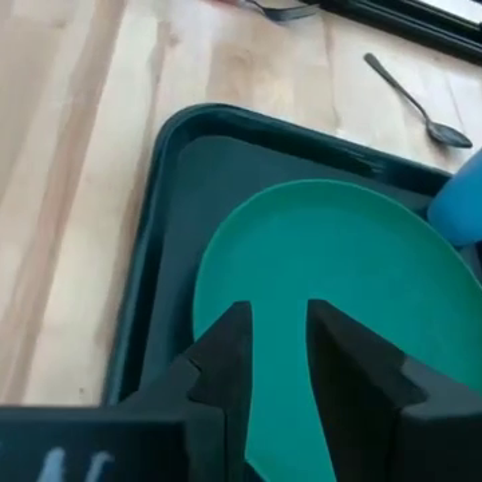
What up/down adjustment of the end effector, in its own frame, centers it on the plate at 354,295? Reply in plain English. You'd move 4.2 in down.
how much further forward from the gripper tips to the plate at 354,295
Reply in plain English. 8.5 in in the pointing direction.
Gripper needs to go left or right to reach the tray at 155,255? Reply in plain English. My answer: left.
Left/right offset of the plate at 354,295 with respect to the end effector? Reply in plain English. Looks like 3.3 in to the right.
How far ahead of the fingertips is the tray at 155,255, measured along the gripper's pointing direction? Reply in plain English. Estimated 7.4 in.
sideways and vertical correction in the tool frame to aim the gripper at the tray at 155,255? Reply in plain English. Go 2.6 in to the left and 2.4 in down.
